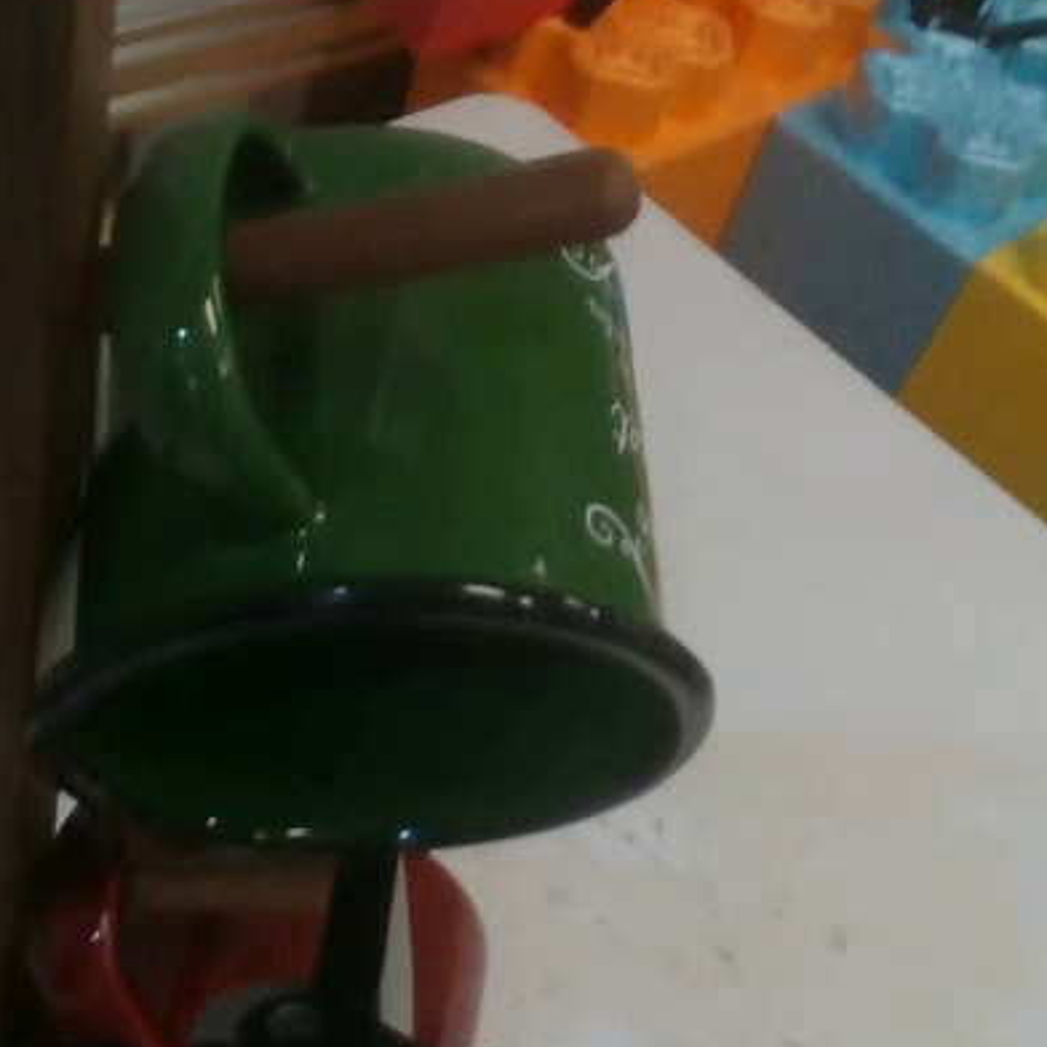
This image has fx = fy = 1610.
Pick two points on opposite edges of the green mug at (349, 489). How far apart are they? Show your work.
Real size ≈ 7.2 cm
Edge pixels: (97, 464), (647, 520)
Apparent size = sqrt((647 - 97)^2 + (520 - 464)^2) = 553 px
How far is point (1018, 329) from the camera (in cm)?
87.4
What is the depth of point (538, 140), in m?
0.699
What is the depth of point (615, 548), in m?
0.200
